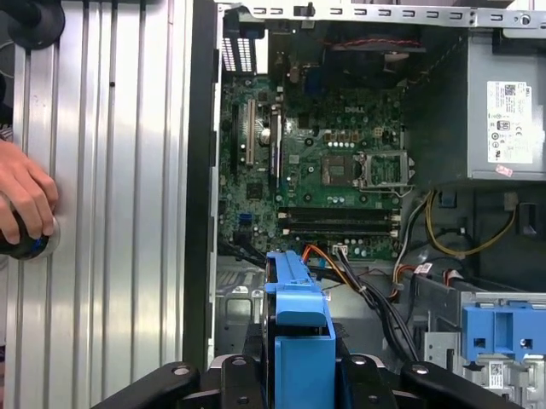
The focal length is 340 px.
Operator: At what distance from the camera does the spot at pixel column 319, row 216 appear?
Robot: roughly 446 millimeters
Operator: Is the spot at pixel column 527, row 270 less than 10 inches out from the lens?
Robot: no
